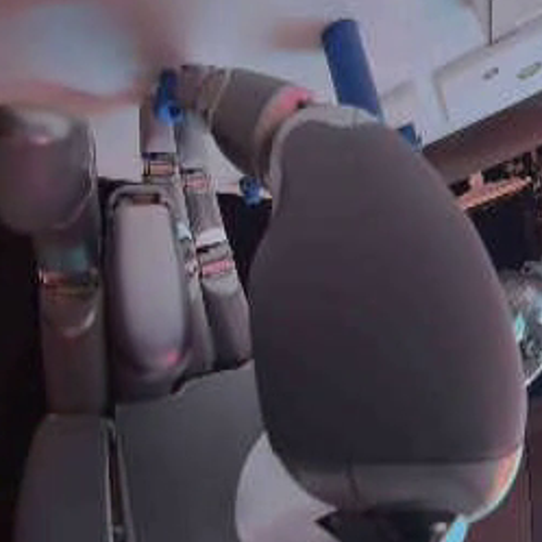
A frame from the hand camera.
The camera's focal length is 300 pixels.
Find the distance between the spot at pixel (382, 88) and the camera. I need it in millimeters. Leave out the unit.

169

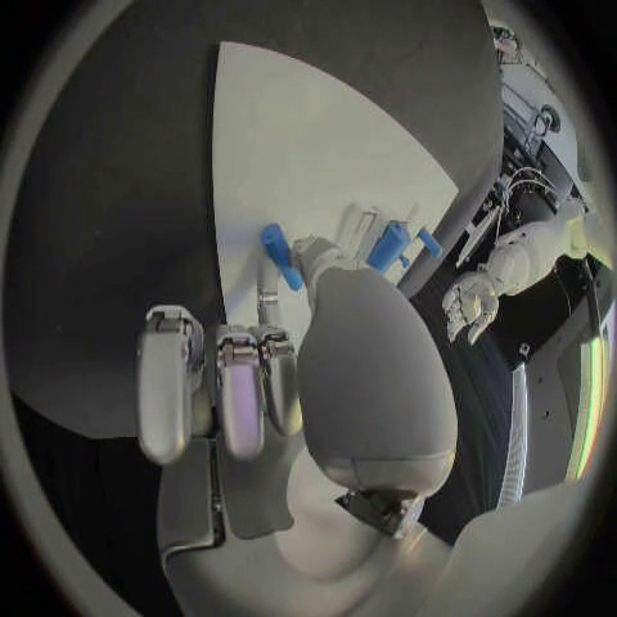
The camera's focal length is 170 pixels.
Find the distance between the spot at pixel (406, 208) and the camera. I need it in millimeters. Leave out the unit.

185

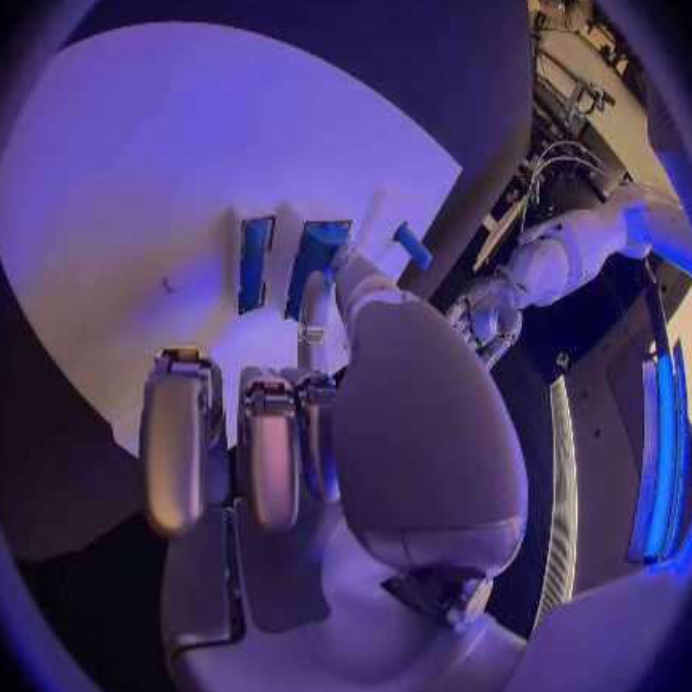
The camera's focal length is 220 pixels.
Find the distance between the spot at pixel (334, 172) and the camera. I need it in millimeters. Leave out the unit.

122

